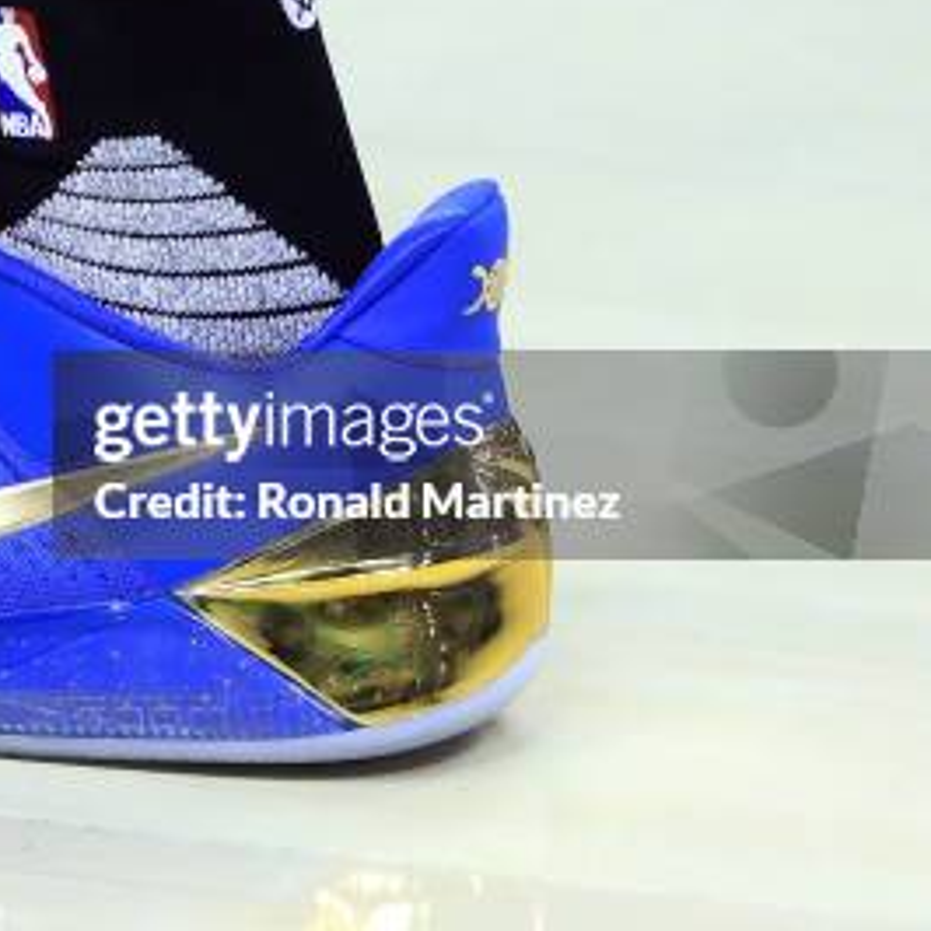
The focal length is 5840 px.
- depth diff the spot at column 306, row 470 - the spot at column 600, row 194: -0.5 m.
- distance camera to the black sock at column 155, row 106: 1.3 m.
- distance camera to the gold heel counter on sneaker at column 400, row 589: 1.3 m.
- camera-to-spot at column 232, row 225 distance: 1.3 m.
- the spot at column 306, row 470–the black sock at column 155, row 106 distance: 0.1 m.
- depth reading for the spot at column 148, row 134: 1.3 m.
